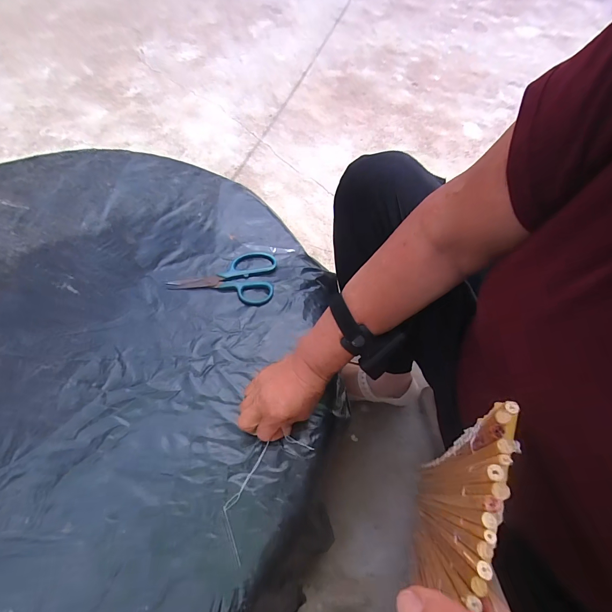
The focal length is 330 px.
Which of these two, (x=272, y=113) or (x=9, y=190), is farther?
(x=272, y=113)

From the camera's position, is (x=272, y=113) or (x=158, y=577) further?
(x=272, y=113)

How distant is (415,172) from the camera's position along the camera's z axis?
1.467ft

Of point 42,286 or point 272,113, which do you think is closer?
point 42,286

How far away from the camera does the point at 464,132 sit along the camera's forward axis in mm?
1268

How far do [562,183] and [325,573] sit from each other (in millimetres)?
633

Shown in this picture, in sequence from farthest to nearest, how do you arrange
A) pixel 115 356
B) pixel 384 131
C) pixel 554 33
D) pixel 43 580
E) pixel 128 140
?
pixel 554 33, pixel 384 131, pixel 128 140, pixel 115 356, pixel 43 580

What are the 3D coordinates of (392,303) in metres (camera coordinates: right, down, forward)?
(0.093, -0.002, 0.356)

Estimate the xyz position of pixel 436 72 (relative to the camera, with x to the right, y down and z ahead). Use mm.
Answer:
(604, -1081, 1536)

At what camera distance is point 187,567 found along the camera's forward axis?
378 mm

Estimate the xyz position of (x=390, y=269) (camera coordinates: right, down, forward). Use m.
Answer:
(0.086, -0.037, 0.339)

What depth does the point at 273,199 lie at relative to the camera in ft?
3.449

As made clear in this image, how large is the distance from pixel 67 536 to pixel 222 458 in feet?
0.612

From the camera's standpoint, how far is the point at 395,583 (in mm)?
549

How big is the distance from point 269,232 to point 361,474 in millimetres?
496

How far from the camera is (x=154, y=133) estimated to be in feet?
3.993

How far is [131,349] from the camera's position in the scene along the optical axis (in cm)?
50.3

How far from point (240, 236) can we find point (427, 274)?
40.0cm

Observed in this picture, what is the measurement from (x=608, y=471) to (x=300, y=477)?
1.062 feet

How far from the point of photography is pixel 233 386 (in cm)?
49.3

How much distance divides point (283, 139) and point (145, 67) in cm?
79.3

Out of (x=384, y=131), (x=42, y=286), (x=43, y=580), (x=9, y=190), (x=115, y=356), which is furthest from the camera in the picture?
(x=384, y=131)

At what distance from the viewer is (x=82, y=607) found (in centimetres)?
35.8
